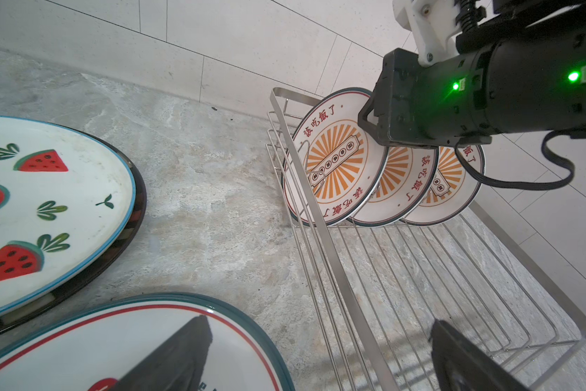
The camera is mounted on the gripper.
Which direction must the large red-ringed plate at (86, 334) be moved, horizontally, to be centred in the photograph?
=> right
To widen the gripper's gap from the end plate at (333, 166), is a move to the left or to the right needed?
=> left
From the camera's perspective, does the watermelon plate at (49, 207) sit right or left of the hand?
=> left
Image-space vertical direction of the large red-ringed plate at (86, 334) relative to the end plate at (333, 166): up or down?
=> down
